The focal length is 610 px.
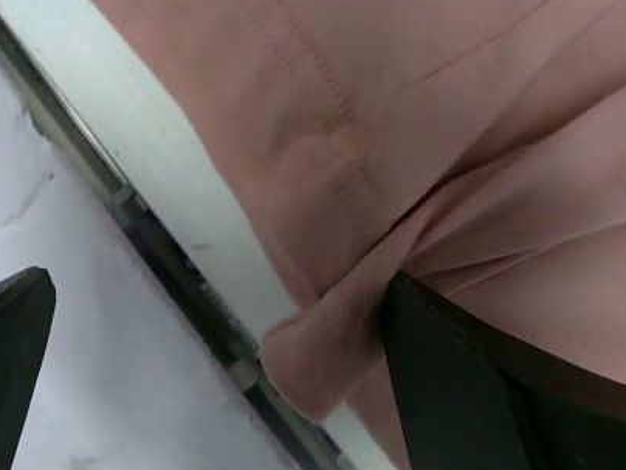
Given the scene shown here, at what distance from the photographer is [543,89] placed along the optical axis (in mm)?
130

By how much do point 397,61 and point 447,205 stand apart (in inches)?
1.31

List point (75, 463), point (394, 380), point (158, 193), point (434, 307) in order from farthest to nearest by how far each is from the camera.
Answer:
1. point (75, 463)
2. point (158, 193)
3. point (394, 380)
4. point (434, 307)

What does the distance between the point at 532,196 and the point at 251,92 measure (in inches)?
2.63

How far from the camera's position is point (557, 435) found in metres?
0.07

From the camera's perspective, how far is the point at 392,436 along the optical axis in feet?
0.55

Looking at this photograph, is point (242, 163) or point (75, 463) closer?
point (242, 163)

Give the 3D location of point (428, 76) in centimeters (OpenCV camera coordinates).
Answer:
(2.5, -3.4, 13.3)

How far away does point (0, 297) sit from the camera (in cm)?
11.3

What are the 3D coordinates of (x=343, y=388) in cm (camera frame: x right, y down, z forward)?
(0.7, 3.8, 15.4)

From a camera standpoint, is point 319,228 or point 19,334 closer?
point 19,334

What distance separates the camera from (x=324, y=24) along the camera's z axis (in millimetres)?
135

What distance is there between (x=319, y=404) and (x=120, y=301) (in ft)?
0.22

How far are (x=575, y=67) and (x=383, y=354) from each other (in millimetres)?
77

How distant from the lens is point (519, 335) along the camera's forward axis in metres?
0.15

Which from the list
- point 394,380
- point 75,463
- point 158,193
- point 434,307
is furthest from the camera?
point 75,463

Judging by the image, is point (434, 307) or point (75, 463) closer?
point (434, 307)

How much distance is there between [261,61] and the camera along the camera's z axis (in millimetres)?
141

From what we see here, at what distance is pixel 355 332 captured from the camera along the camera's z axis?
0.15m

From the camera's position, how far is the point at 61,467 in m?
0.22

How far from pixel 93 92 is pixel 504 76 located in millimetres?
101

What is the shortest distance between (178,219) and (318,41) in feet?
0.20

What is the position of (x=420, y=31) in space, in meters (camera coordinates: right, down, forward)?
(0.023, -0.043, 0.131)
